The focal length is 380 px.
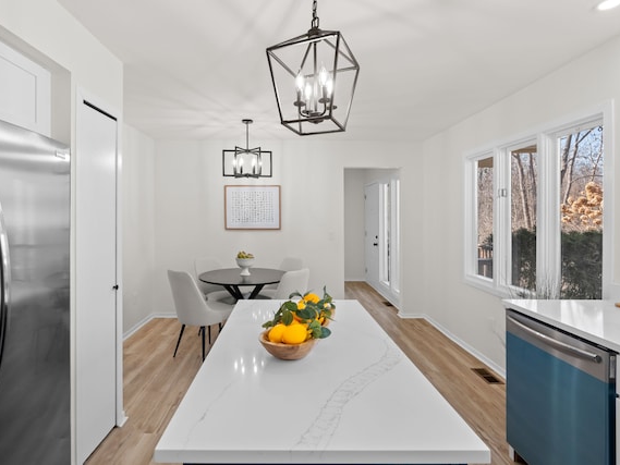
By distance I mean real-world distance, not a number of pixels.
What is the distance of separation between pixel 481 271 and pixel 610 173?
1860 mm

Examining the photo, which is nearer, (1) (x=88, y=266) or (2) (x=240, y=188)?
(1) (x=88, y=266)

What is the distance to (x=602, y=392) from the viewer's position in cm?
148

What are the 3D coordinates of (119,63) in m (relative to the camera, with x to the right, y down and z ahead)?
(-1.29, -1.14, 2.60)

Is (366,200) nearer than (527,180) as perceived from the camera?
No

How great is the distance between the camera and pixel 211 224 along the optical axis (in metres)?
5.08

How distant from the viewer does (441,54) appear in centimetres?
248

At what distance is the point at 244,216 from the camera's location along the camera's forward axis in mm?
5071

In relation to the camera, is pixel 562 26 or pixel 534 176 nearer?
pixel 562 26

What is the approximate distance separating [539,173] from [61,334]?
324cm

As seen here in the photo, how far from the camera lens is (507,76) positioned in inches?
111

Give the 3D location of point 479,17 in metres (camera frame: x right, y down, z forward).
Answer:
(0.91, -1.15, 2.02)

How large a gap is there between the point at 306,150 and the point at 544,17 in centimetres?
331

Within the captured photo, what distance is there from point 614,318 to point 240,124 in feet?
12.1

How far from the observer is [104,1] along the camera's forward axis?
191 cm

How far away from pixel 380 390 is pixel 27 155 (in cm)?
158

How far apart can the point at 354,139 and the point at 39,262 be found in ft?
13.4

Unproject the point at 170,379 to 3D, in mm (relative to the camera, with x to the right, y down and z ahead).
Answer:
(-1162, 1228, 3195)

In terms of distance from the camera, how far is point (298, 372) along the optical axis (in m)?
1.19

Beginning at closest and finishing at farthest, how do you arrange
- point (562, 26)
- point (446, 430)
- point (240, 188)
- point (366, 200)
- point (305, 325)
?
point (446, 430), point (305, 325), point (562, 26), point (240, 188), point (366, 200)

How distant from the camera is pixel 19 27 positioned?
64.8 inches

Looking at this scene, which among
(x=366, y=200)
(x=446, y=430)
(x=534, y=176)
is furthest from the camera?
(x=366, y=200)

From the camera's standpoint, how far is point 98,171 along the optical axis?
7.53ft
